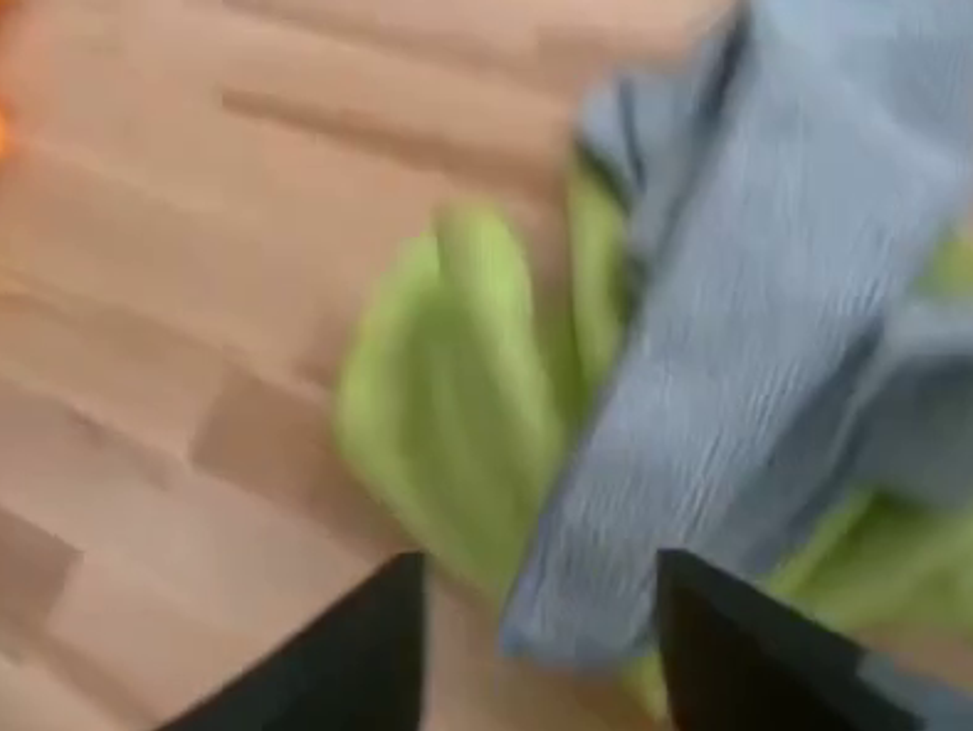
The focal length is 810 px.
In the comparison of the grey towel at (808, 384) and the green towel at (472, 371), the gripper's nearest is the grey towel.
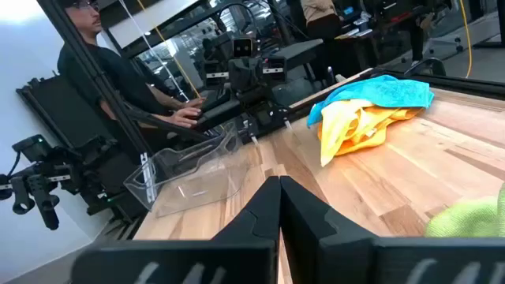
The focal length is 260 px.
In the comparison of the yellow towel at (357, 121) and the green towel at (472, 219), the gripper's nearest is the green towel.
